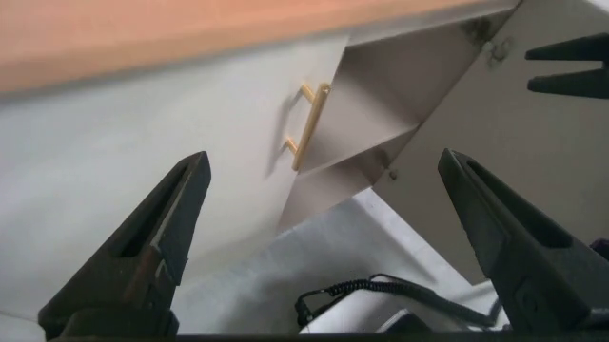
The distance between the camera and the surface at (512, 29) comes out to 520 millimetres.
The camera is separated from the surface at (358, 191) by 927 millimetres.
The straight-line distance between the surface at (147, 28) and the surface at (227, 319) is 775 millimetres.
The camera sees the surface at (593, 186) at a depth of 534 millimetres.
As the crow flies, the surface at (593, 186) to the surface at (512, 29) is 306 millimetres.
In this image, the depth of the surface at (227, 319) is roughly 790 millimetres.
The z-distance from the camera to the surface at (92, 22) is 164 millimetres.
